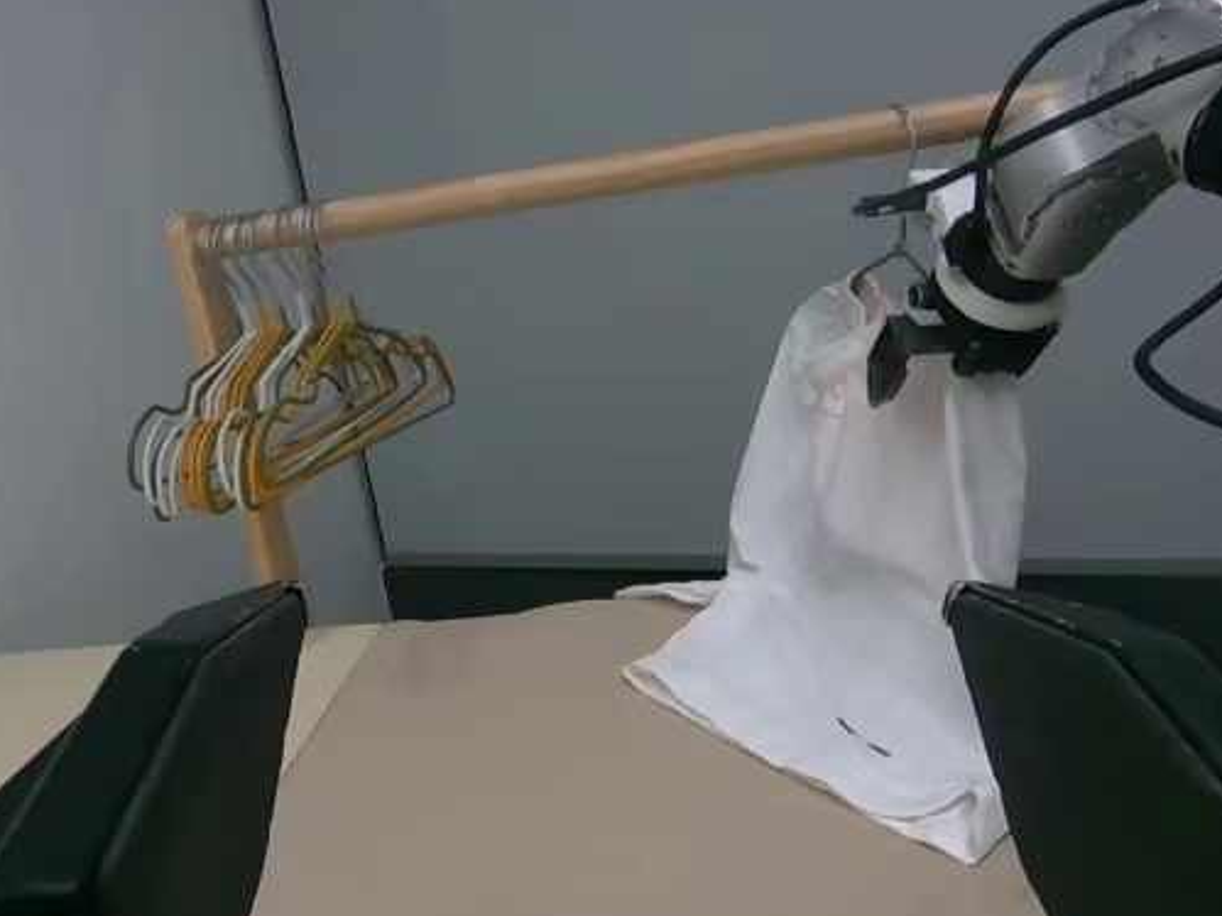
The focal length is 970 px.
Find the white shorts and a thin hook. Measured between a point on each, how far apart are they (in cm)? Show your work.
White shorts: pixel (868, 537), depth ≈ 58.7 cm
Thin hook: pixel (907, 145), depth ≈ 58.8 cm
Offset in the image plane ≈ 24.3 cm
Depth offset = 58.8 - 58.7 = 0.1 cm
Distance = √(offset in the image plane² + depth offset²) = √(24.3² + 0.1²) = 24.3 cm
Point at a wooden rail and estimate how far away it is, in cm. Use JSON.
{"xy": [608, 165], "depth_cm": 64.4}
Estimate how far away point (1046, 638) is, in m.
0.083
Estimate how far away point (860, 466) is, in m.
0.592
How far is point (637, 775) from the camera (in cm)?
50.8
